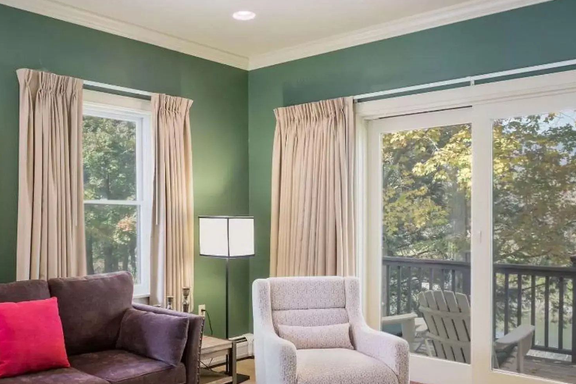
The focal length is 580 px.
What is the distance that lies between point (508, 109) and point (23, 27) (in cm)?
316

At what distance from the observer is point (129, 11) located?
393 cm

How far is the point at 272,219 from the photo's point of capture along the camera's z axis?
4903 mm

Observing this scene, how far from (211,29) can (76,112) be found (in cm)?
126

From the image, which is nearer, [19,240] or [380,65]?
[19,240]

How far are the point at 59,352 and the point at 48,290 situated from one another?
0.45m

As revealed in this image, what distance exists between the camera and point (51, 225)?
3.53 meters

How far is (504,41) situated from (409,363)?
2147mm

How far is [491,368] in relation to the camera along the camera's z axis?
4.06 metres

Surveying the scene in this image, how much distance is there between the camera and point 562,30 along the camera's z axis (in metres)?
3.77

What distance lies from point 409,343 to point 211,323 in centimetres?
160

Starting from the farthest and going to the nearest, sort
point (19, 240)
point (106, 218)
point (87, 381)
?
point (106, 218), point (19, 240), point (87, 381)

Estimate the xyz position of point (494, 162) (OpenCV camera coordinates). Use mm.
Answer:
(1341, -188, 4070)

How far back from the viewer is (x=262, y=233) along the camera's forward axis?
5150 mm

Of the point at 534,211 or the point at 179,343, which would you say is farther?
the point at 534,211

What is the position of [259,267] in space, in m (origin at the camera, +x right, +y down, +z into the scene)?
(-0.26, 0.67, 5.16)

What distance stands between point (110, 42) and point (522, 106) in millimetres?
2801

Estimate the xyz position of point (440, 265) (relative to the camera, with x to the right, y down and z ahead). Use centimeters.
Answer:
(107, 53, 433)

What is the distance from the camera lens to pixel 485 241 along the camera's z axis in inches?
161

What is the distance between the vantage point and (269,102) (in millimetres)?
5155

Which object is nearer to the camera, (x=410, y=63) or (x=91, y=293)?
(x=91, y=293)

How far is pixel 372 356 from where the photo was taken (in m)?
3.55

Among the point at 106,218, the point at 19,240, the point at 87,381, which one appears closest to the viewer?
the point at 87,381
